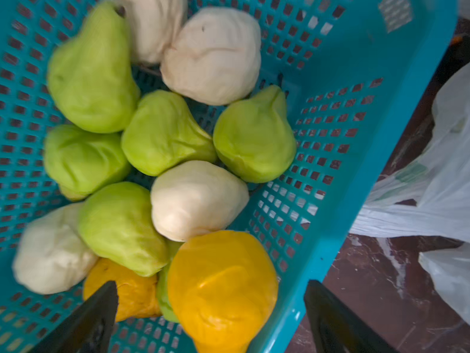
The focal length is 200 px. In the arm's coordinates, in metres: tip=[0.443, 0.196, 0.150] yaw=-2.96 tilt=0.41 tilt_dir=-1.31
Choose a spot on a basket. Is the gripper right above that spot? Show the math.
Basket: pixel (378, 155)
Spot straight below the gripper: (212, 277)
Error right in the picture: about 0.091 m
Error up in the picture: about 0.060 m
Picture right, in the arm's axes = (cos(yaw), sin(yaw)) = (cos(-2.96), sin(-2.96)) = (-0.984, -0.181)
Picture up, in the arm's axes = (-sin(yaw), cos(yaw)) = (0.181, -0.984)
Move = error right * picture right + error up * picture up = 0.091 * (-0.984, -0.181) + 0.060 * (0.181, -0.984) = (-0.079, -0.076) m
New position = tip + move = (0.443, 0.196) + (-0.079, -0.076) = (0.364, 0.120) m
Distance to move = sqrt((-0.079)^2 + (-0.076)^2) = 0.110 m
Lined up (within 0.02 m)? 0.110 >= 0.02, so no
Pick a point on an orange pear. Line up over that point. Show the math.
Orange pear: pixel (221, 279)
Spot straight below the gripper: (212, 277)
Error right in the picture: about 0.005 m
Error up in the picture: about -0.002 m
Picture right, in the arm's axes = (cos(yaw), sin(yaw)) = (cos(-2.96), sin(-2.96)) = (-0.984, -0.181)
Picture up, in the arm's axes = (-sin(yaw), cos(yaw)) = (0.181, -0.984)
Move = error right * picture right + error up * picture up = 0.005 * (-0.984, -0.181) + (-0.002) * (0.181, -0.984) = (-0.005, 0.001) m
New position = tip + move = (0.443, 0.196) + (-0.005, 0.001) = (0.438, 0.197) m
Distance to move = sqrt((-0.005)^2 + 0.001^2) = 0.005 m
Already lined up (within 0.02 m)? 0.005 < 0.02, so yes
